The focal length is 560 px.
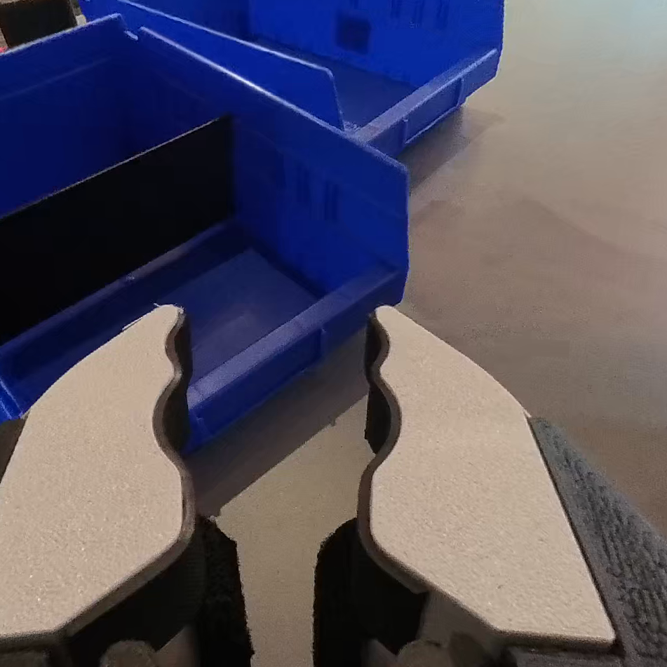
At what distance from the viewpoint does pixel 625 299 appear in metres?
0.37

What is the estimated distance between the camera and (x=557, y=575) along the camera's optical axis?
70 millimetres

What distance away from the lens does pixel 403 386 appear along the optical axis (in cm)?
10.1

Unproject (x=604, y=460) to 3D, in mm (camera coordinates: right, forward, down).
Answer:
(132, 293, 64)

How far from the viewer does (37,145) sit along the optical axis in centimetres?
40.5

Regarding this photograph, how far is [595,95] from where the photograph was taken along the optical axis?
536 mm

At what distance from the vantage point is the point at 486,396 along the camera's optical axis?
99 mm

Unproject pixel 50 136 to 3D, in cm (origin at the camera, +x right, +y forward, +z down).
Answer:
(-21.3, 40.9, -14.6)

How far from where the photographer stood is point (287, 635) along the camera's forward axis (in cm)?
23.2

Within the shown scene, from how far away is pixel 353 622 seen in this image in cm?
23.7

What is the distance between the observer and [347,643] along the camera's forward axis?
231 mm
